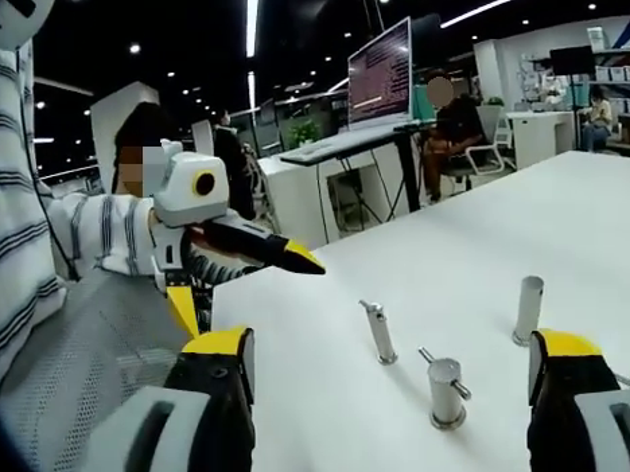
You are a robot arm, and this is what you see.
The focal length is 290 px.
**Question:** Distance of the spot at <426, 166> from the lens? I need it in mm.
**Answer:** 2160 millimetres

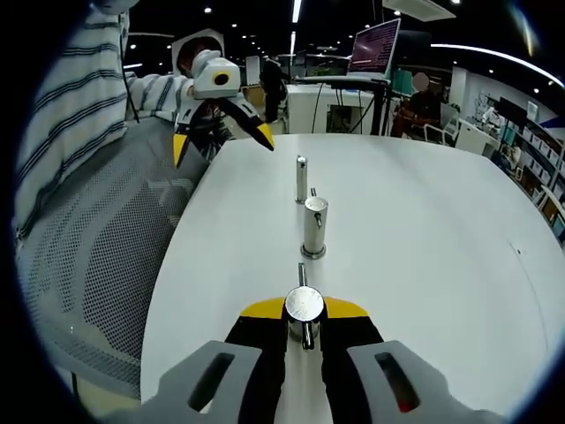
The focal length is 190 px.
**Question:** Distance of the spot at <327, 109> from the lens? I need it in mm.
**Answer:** 1750 millimetres

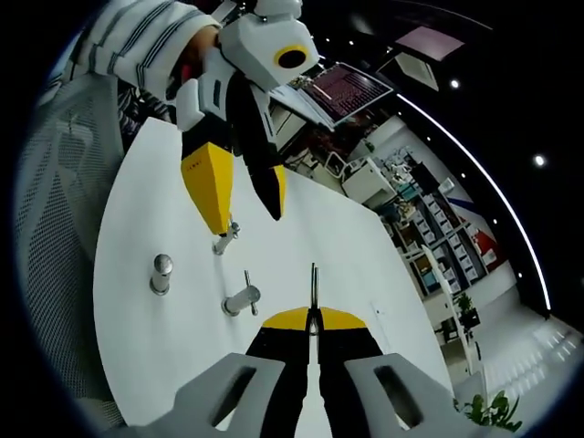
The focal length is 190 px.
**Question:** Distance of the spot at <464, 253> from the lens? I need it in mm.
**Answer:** 3789 millimetres

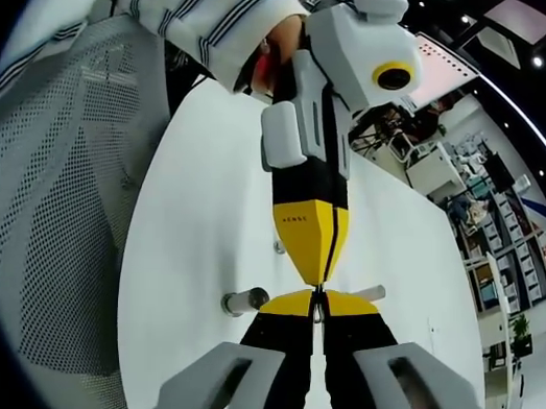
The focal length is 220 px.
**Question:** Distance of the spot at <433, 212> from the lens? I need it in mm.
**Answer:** 736 millimetres

